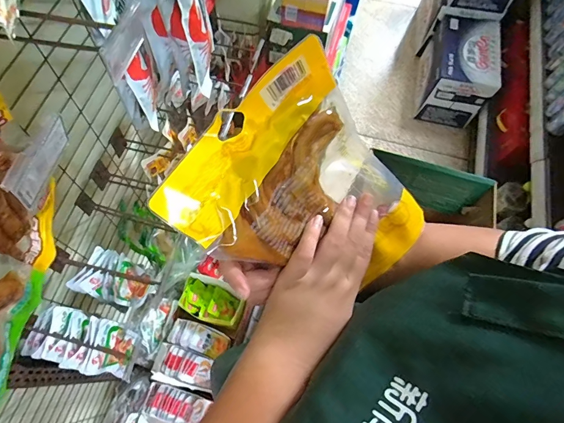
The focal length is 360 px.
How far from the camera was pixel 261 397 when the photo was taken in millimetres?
271

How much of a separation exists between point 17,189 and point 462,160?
1.772 metres

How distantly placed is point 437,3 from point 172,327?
1.859m

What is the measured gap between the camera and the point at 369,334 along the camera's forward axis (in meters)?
0.264

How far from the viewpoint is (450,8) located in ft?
5.480

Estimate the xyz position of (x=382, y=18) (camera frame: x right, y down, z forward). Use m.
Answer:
(0.524, -1.021, 1.950)

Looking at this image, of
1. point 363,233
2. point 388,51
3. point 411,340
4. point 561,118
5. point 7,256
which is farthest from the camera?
point 388,51

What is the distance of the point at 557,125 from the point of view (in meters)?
1.287

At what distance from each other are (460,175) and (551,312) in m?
0.540

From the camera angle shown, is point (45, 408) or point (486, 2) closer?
point (45, 408)

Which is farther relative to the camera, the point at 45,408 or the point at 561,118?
the point at 561,118

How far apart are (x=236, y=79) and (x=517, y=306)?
0.825 m

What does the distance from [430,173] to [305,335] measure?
1.740 ft

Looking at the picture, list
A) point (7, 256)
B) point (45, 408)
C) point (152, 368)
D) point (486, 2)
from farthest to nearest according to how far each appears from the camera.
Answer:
point (486, 2)
point (152, 368)
point (45, 408)
point (7, 256)

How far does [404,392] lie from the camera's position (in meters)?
0.228

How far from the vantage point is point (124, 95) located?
49.1 centimetres

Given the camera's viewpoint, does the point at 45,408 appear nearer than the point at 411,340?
No

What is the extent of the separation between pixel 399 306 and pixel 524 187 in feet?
4.132

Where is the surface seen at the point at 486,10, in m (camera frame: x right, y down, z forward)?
(0.891, -0.886, 1.671)

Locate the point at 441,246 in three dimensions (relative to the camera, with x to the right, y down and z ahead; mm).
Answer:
(147, 32, 350)

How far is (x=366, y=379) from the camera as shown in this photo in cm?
24.2

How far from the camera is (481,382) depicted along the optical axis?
206 millimetres

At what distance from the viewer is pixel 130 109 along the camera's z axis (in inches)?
20.55
